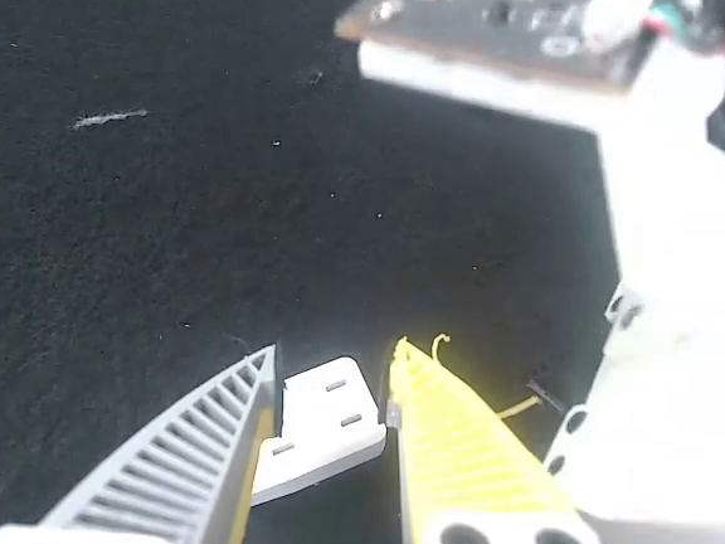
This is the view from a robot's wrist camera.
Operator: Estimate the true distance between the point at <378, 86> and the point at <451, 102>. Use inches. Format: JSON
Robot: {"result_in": 1.5}
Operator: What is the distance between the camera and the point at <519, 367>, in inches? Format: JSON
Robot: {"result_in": 8.2}
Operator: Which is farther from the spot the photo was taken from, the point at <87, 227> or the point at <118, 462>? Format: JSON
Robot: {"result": "point at <87, 227>"}
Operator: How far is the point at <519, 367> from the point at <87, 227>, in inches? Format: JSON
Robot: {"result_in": 7.0}
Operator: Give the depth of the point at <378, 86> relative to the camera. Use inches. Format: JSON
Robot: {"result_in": 11.5}
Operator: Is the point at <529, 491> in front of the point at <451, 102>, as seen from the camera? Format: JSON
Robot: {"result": true}
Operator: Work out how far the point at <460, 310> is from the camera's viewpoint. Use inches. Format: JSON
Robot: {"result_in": 8.7}
